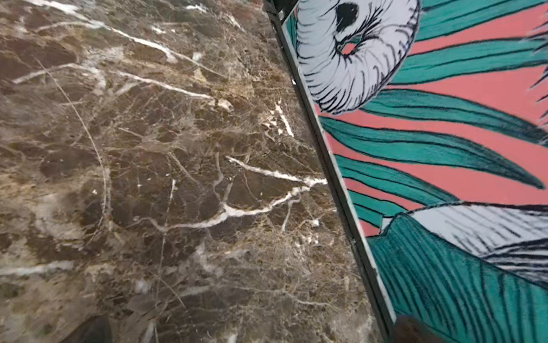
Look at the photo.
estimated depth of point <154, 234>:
0.183 m
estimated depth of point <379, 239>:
0.356 m
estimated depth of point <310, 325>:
0.223 m
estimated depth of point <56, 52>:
0.196 m
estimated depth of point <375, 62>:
0.367 m
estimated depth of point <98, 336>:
0.082 m
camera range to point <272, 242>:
0.234 m
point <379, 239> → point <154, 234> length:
0.270 m
